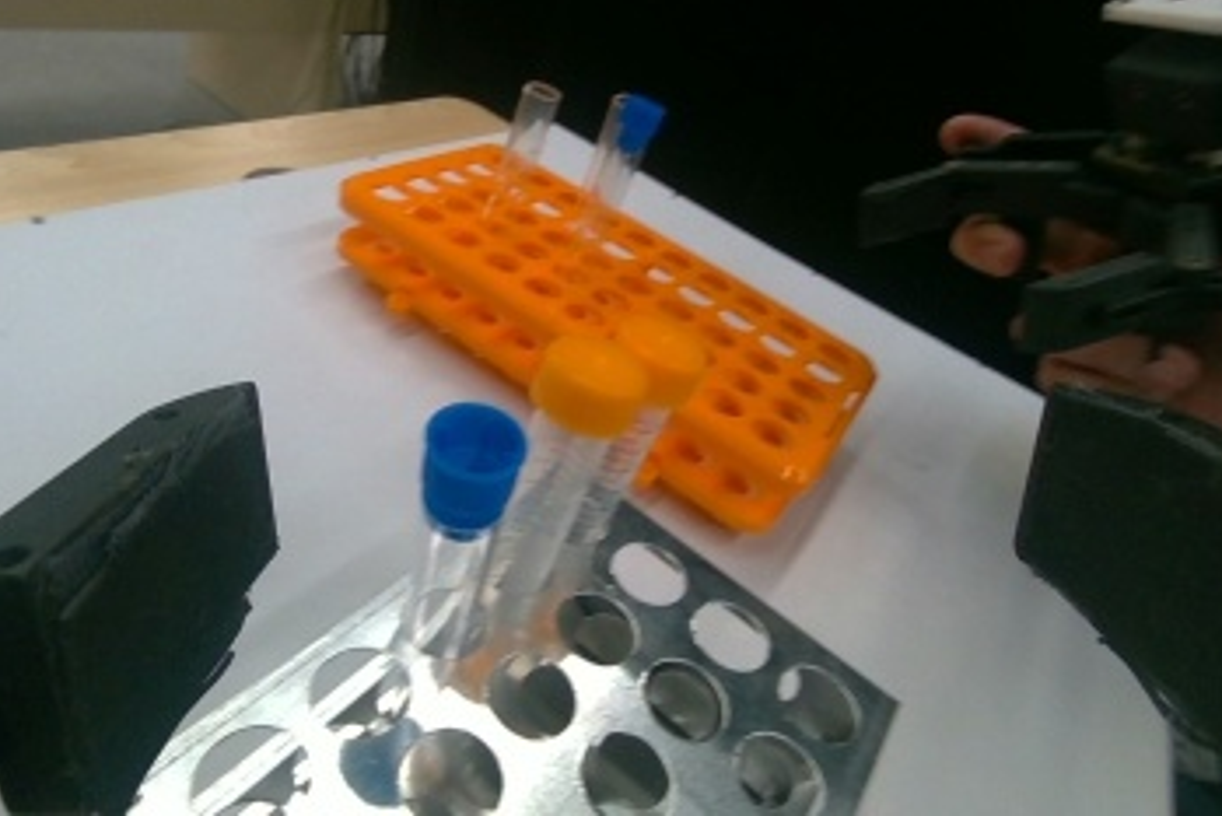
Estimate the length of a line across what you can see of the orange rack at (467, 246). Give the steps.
Real size ≈ 24.3 cm
Edges: (347, 178), (827, 461)
Size in pixels = √((827 - 347)² + (461 - 178)²) = 557 px
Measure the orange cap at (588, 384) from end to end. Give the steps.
Real size ≈ 2.0 cm
Edges: (544, 362), (638, 409)
Size in pixels = √((638 - 544)² + (409 - 362)²) = 105 px
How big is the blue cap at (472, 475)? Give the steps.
Real size ≈ 2.0 cm
Edges: (467, 526), (481, 404)
Size in pixels = √((481 - 467)² + (526 - 404)²) = 123 px
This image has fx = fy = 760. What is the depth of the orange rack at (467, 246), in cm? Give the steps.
Distance from the camera = focal length · real size / size in pixels = 760 · 24.3 / 557 = 33.2 cm
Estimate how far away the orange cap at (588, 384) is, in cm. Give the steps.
Distance from the camera = focal length · real size / size in pixels = 760 · 2.0 / 105 = 14.5 cm
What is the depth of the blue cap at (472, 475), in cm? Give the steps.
Distance from the camera = focal length · real size / size in pixels = 760 · 2.0 / 123 = 12.4 cm
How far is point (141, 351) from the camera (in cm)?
29.6
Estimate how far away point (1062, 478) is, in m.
0.083
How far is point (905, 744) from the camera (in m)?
0.257
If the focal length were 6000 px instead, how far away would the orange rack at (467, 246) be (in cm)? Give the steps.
Distance from the camera = focal length · real size / size in pixels = 6000 · 24.3 / 557 = 261.8 cm
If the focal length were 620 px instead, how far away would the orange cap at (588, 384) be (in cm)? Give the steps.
Distance from the camera = focal length · real size / size in pixels = 620 · 2.0 / 105 = 11.8 cm
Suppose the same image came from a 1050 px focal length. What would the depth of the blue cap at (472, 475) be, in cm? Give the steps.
Distance from the camera = focal length · real size / size in pixels = 1050 · 2.0 / 123 = 17.1 cm
